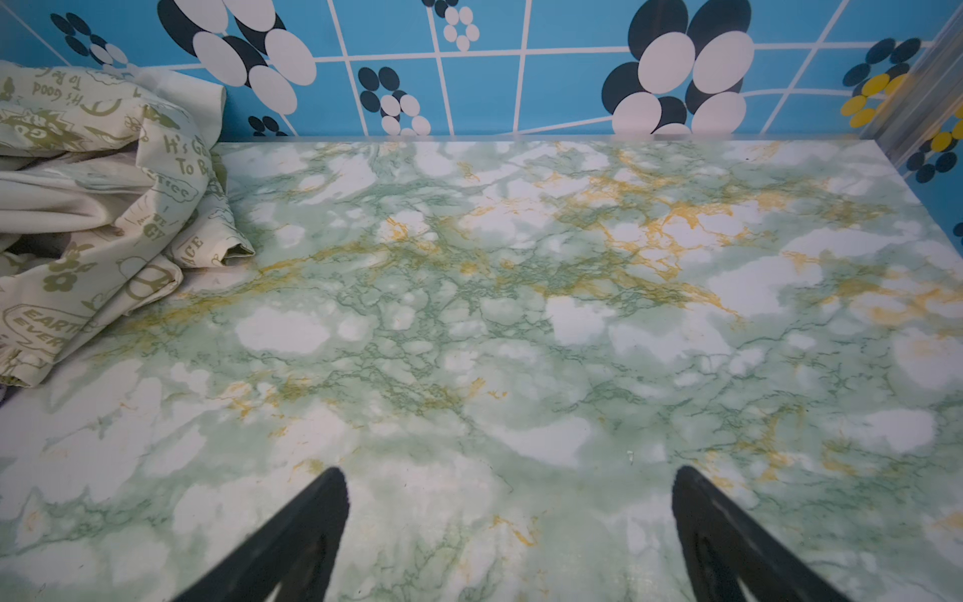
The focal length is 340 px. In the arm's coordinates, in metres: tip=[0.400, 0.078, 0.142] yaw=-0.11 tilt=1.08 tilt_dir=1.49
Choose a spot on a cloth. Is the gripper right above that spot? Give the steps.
Cloth: at (115, 214)
Spot straight below the gripper: (517, 516)
Gap right in the image ≈ -0.334 m
Gap up in the image ≈ 0.206 m
Image right, in the arm's axes = (cos(yaw), sin(yaw)) = (cos(-0.11), sin(-0.11)) = (0.994, -0.110)
Image up, in the arm's axes = (-sin(yaw), cos(yaw)) = (0.110, 0.994)
Move = gap right · image right + gap up · image up = -0.334 · (0.994, -0.110) + 0.206 · (0.110, 0.994) = (-0.309, 0.242) m
Goal = tip + move = (0.400, 0.078) + (-0.309, 0.242) = (0.091, 0.320) m
Length of the move = √((-0.309)² + 0.242²) = 0.392 m
Lined up (within 0.02 m)? 0.392 ≥ 0.02, so no
